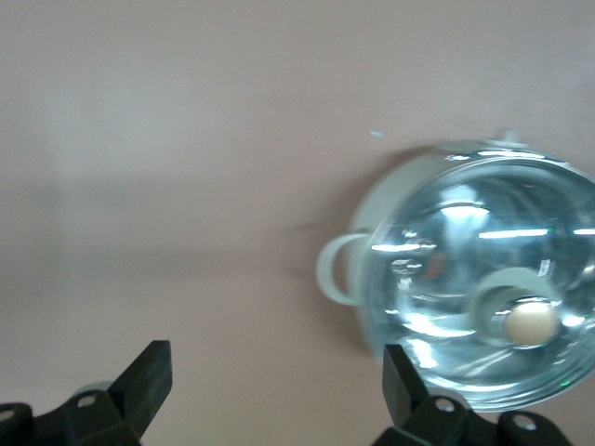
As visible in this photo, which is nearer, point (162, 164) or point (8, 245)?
point (162, 164)

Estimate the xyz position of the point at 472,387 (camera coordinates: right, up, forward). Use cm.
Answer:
(17.6, -16.4, 36.4)

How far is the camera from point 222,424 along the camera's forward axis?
522 mm

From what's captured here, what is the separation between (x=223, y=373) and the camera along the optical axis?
1.651 ft

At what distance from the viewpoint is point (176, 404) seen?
1.700 feet

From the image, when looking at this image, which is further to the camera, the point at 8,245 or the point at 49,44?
the point at 8,245

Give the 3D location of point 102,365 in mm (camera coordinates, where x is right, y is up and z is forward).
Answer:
(-282, -198, 510)

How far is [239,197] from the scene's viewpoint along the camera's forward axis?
447mm

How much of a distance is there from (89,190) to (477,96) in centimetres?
48.3

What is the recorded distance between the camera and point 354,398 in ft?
1.647

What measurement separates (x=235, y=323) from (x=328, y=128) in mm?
281

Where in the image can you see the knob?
[530, 323]

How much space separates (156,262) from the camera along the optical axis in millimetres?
471

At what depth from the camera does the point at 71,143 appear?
1.449ft

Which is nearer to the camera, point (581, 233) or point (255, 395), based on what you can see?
point (581, 233)

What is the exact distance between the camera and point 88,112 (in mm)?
432

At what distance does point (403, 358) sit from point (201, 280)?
37.9 cm

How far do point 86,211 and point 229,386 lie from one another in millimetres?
304
